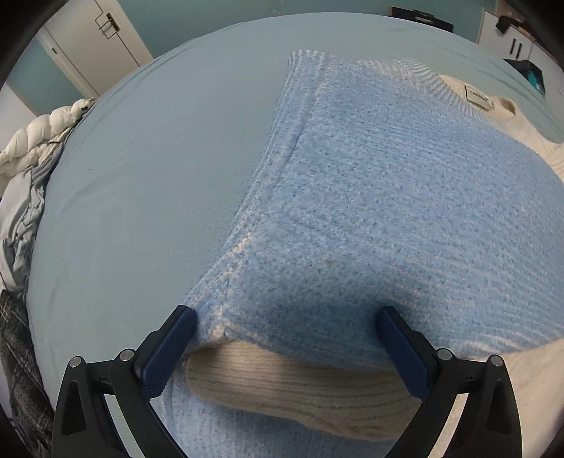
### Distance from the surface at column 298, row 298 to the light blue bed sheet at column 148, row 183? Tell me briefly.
~18.0 centimetres

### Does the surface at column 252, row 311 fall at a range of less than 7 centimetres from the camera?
nope

